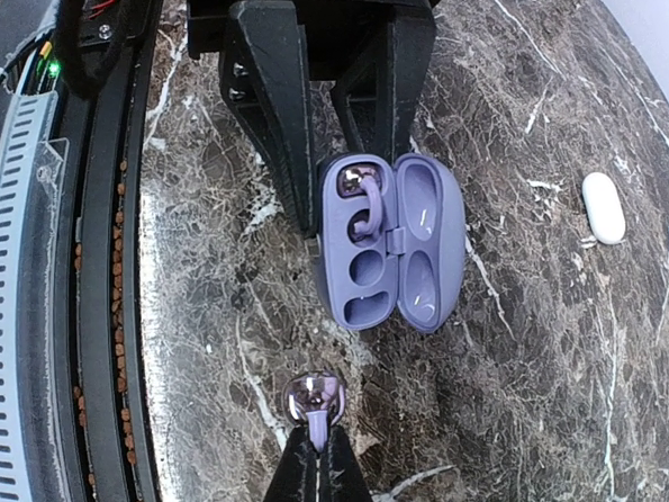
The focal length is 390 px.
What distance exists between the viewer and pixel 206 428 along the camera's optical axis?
0.196m

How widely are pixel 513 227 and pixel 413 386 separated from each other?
143 mm

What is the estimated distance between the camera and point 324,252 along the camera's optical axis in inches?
5.04

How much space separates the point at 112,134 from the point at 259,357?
0.618ft

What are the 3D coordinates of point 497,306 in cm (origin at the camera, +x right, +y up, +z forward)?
(11.4, -3.9, 25.3)

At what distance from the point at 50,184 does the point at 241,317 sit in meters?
0.167

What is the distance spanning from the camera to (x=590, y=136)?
334mm

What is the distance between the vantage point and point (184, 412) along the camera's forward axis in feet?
0.644

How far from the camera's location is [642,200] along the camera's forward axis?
1.068 ft

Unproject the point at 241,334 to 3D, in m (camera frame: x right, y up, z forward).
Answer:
(-0.054, -0.049, 0.217)

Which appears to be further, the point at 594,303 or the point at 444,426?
the point at 594,303

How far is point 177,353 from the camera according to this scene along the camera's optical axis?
20.6cm

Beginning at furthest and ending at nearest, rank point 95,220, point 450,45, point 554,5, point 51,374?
point 554,5 → point 450,45 → point 95,220 → point 51,374

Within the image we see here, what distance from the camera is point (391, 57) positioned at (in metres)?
0.120

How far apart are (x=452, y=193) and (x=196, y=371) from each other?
0.171 metres

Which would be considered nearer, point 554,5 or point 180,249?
point 180,249

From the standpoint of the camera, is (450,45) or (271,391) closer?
(271,391)

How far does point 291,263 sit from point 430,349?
103mm

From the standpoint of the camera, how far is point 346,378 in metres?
0.220

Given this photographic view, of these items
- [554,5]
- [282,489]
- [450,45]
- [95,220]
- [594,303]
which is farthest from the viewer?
[554,5]

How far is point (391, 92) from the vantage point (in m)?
0.125

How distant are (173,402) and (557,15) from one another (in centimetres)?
62.2

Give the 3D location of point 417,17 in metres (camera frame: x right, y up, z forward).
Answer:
(0.031, 0.083, 0.119)
